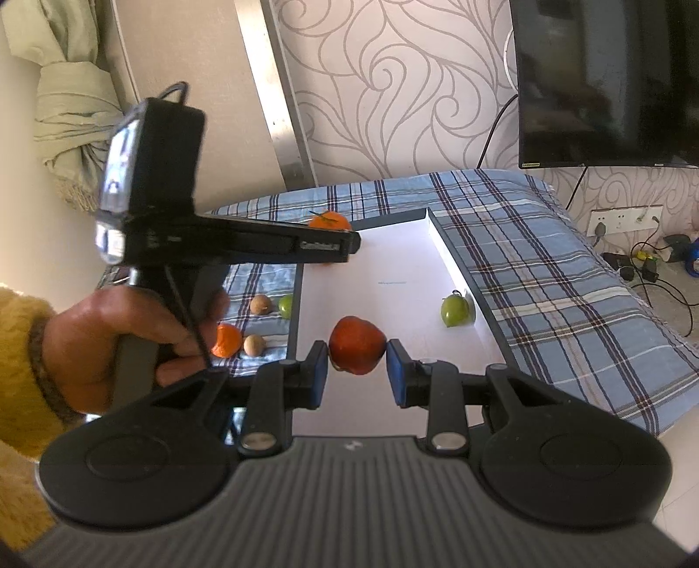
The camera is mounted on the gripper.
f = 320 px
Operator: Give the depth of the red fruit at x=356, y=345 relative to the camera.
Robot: 5.3 in
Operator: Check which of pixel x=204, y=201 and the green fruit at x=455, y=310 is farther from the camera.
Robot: Pixel x=204, y=201
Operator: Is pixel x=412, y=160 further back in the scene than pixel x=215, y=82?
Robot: Yes
